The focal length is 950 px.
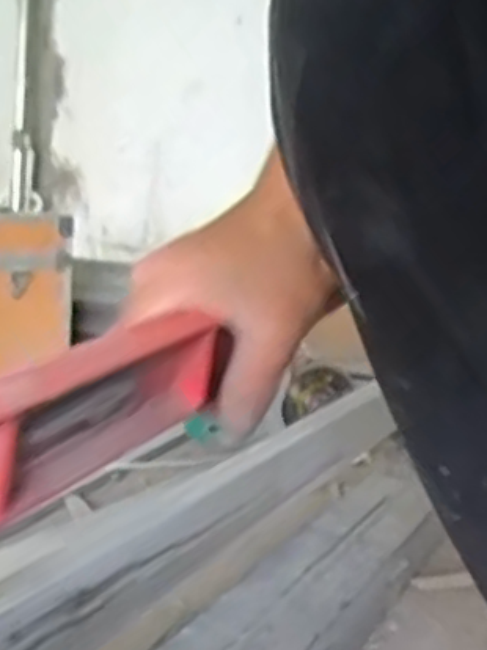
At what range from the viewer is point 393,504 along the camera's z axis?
2.579ft

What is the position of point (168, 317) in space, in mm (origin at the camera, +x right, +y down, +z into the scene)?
(-32, -3, 409)

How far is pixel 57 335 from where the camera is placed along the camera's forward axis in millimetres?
1181

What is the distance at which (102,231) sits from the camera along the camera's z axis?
206.1 centimetres

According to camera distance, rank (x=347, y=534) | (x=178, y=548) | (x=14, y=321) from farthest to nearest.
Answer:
(x=14, y=321), (x=347, y=534), (x=178, y=548)

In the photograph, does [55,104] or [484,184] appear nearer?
[484,184]

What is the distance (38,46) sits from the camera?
2394 millimetres

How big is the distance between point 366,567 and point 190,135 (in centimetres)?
170.1

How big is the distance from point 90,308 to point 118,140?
993 millimetres

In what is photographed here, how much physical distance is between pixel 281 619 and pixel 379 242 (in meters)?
0.385

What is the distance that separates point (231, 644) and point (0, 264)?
2.227 ft

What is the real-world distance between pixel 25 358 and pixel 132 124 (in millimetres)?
1193

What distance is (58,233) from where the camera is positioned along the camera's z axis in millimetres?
1160

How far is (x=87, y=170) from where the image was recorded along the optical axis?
2144mm

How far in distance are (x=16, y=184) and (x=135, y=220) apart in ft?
0.982

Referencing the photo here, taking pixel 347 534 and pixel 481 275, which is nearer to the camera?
pixel 481 275

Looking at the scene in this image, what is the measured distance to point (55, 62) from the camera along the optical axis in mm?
2345

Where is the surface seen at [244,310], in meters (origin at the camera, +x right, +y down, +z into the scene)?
(0.000, -0.006, 0.421)

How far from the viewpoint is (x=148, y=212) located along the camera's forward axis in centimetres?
209.1

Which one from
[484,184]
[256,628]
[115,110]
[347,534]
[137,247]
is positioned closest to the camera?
[484,184]

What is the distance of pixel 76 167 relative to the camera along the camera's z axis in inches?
85.10

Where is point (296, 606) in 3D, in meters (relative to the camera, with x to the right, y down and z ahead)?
(0.033, 0.177, 0.586)
